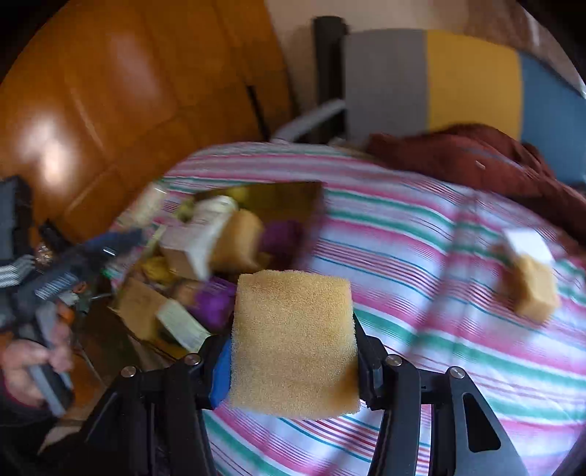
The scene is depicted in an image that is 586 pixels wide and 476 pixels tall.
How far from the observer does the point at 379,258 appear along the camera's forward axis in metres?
0.257

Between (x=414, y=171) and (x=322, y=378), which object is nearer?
(x=322, y=378)

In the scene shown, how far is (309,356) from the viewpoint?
0.287 feet

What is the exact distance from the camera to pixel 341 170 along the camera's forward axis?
401 mm

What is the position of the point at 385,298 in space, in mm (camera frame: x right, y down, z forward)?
(102, 47, 224)

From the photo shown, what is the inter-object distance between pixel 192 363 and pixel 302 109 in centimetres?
164.3

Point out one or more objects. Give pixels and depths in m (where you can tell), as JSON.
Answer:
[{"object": "tray", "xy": [286, 198], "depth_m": 0.349}, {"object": "bedcover", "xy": [440, 330], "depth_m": 0.183}, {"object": "small white block", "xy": [524, 242]}, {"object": "yellow sponge block", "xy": [293, 344], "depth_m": 0.090}]

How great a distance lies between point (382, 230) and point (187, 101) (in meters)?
1.054

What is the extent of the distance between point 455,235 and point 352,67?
885mm

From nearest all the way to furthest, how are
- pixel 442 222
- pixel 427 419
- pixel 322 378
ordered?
pixel 322 378
pixel 427 419
pixel 442 222

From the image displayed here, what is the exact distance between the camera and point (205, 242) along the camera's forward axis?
27.9 centimetres

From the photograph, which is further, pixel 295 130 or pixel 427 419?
pixel 295 130

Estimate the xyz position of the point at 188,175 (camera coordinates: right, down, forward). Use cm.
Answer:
(-31.9, -25.1, 62.5)

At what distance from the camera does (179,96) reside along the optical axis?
756mm

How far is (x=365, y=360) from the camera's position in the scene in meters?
0.079

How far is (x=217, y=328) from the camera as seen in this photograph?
231 mm

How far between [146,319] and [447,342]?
0.328 m

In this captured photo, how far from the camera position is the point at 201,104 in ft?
2.838
